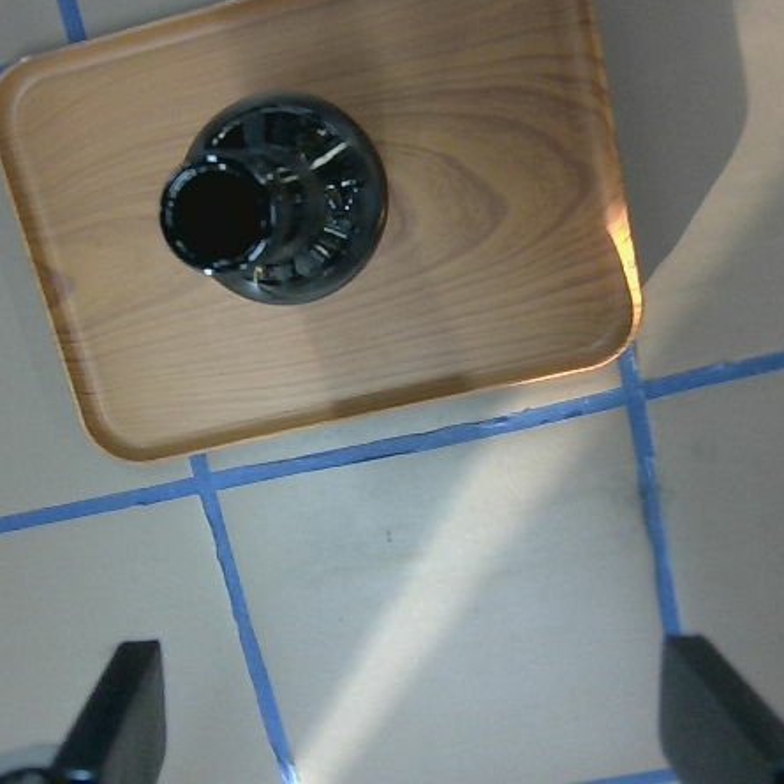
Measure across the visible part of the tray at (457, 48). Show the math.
Real size ≈ 31.0 cm
Edges: (32, 257), (612, 134)
Size in the image = √((612 − 32)² + (257 − 134)²) = 593 px
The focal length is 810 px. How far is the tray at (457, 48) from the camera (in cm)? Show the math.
Depth = focal length × real size / size in the image = 810 × 31.0 / 593 = 42.3 cm
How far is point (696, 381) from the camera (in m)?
0.436
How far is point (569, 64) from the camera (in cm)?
40.3
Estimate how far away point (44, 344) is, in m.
0.454
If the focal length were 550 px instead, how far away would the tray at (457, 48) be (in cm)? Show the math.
Depth = focal length × real size / size in the image = 550 × 31.0 / 593 = 28.8 cm
